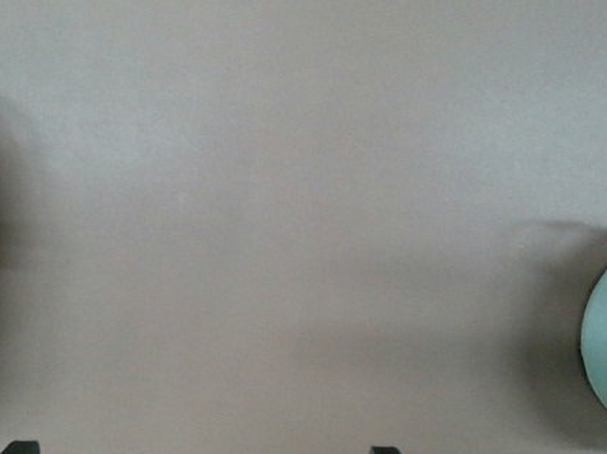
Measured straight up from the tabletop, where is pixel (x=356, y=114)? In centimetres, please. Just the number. 0.0
